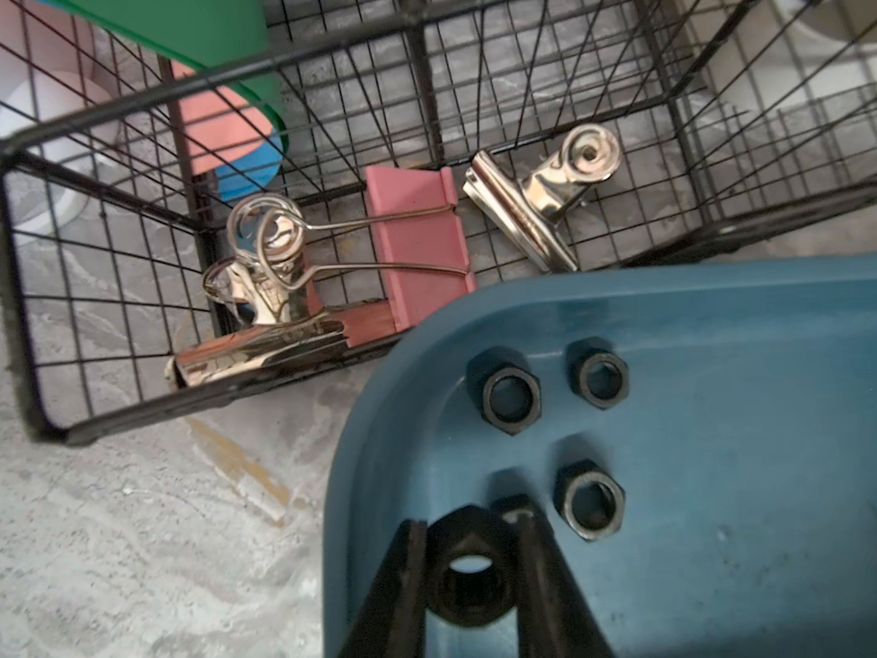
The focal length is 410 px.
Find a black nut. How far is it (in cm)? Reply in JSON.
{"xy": [589, 495], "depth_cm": 14.4}
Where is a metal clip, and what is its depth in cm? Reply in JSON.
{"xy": [524, 206], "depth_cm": 14.5}
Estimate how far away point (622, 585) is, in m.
0.14
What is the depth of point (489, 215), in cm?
14.9
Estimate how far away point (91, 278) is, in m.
0.15
